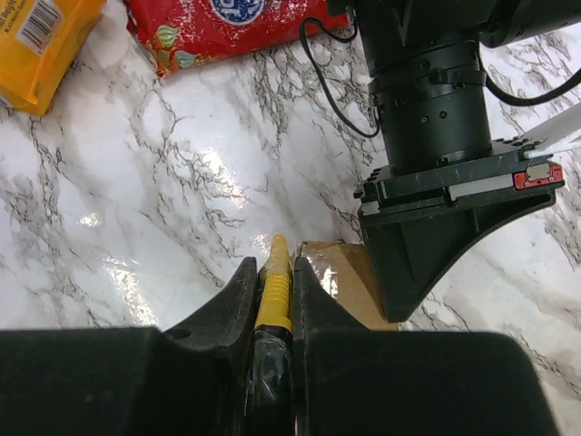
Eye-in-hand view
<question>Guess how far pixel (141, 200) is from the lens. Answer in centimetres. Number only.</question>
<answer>32.4</answer>
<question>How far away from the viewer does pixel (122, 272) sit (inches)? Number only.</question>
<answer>12.1</answer>
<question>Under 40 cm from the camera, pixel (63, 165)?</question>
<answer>yes</answer>
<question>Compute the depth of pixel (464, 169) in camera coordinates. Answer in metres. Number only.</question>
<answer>0.176</answer>
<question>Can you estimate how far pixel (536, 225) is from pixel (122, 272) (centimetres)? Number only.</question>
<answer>40.0</answer>
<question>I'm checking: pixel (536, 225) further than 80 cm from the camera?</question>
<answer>no</answer>
